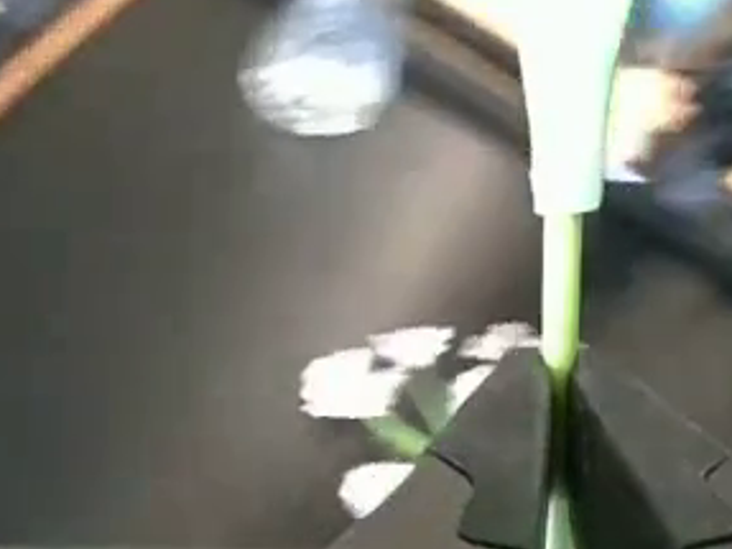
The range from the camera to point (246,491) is 36.0 cm.
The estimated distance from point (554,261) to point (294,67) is 38.1 cm.
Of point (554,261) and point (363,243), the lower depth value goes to point (554,261).
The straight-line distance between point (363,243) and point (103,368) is 14.9 cm.
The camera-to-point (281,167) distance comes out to 45.7 cm.
